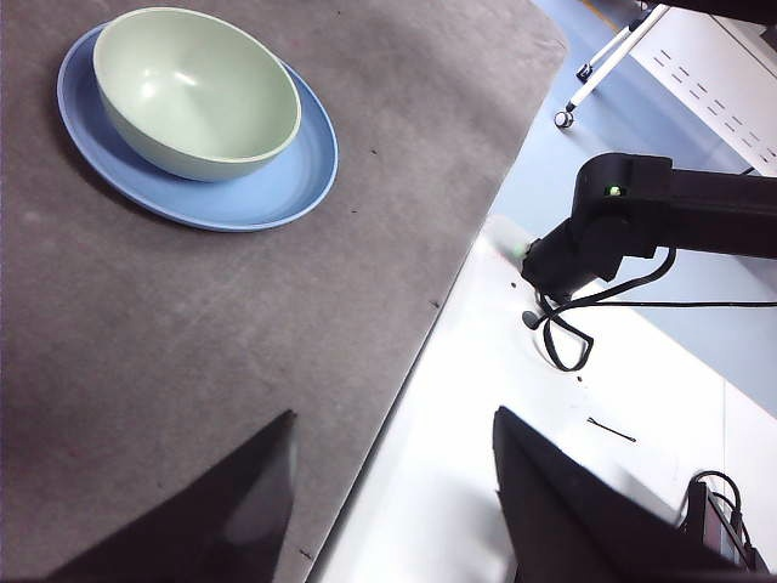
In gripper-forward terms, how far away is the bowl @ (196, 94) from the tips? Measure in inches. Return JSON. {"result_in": 14.6}
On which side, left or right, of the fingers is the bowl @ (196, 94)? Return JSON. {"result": "left"}
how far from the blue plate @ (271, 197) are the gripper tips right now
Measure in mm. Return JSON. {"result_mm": 348}
